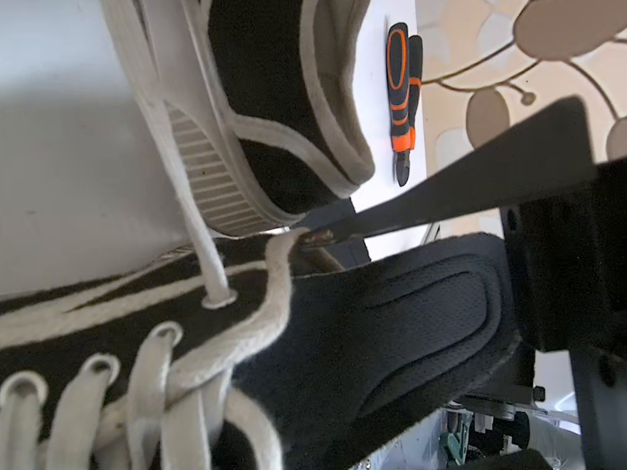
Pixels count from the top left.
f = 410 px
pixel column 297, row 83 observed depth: 14.7 cm
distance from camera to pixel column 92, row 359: 8.8 cm
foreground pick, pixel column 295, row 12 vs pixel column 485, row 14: pixel column 295, row 12
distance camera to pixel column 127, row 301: 10.5 cm
